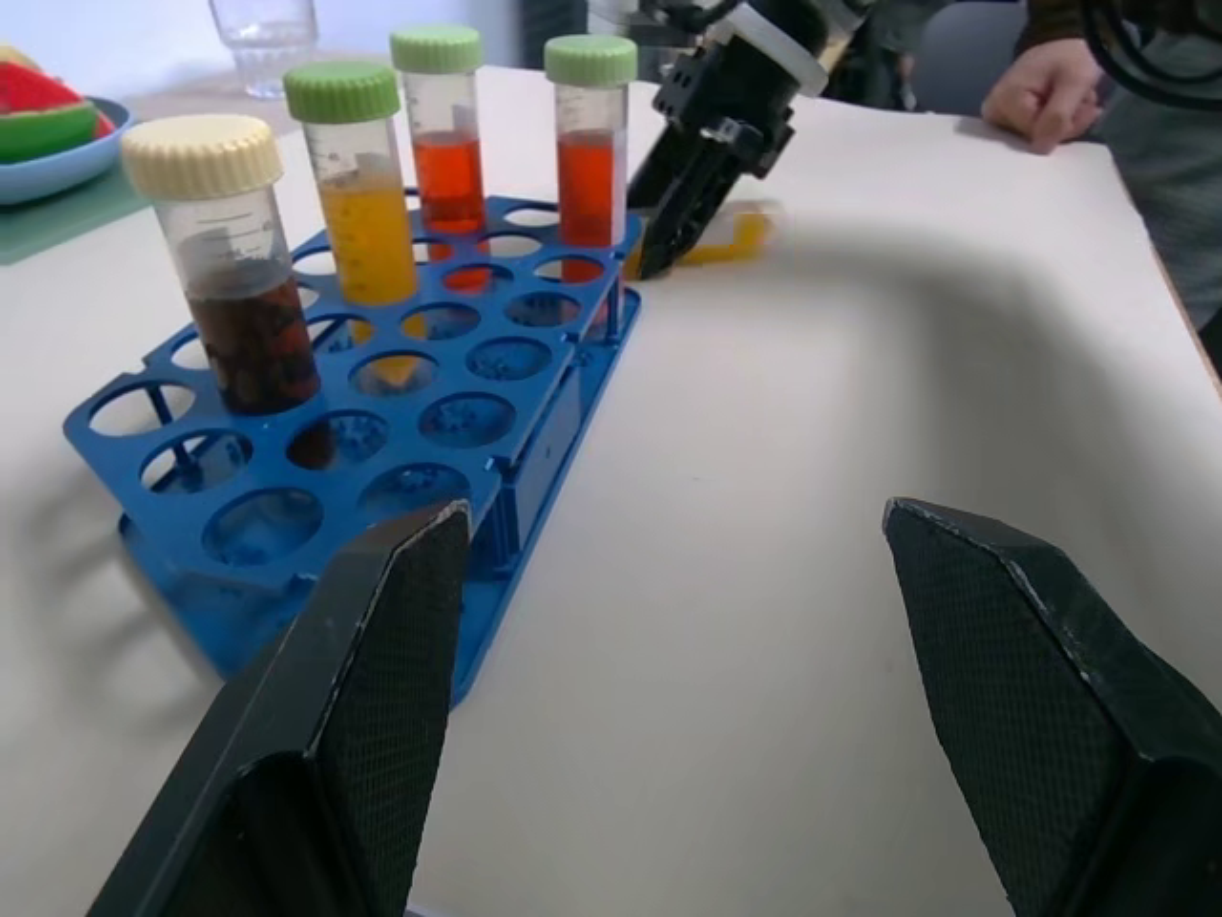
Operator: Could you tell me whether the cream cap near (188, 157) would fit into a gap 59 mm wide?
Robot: Yep
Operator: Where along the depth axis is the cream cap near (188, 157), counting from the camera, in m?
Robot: About 0.174 m
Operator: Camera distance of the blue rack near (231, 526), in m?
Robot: About 0.195 m
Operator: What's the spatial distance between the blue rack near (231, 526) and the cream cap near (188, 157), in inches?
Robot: About 3.6 in
